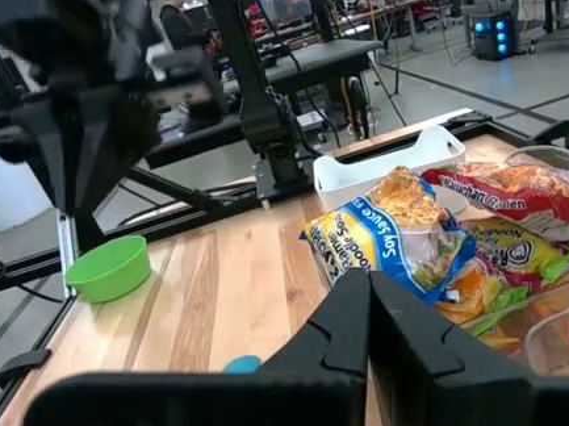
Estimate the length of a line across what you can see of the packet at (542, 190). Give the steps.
True size ~ 4.4 cm
Edges: (532, 231), (548, 167)
Size in pixels = sqrt((548 - 532)**2 + (231 - 167)**2) = 66 px
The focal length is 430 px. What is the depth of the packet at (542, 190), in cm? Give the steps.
Distance from the camera = focal length * true size / size in pixels = 430 * 4.4 / 66 = 28.7 cm
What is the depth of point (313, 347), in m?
0.065
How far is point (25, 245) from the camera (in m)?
3.339
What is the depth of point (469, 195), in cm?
32.6
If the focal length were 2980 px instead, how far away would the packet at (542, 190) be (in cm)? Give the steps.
Distance from the camera = focal length * true size / size in pixels = 2980 * 4.4 / 66 = 198.7 cm
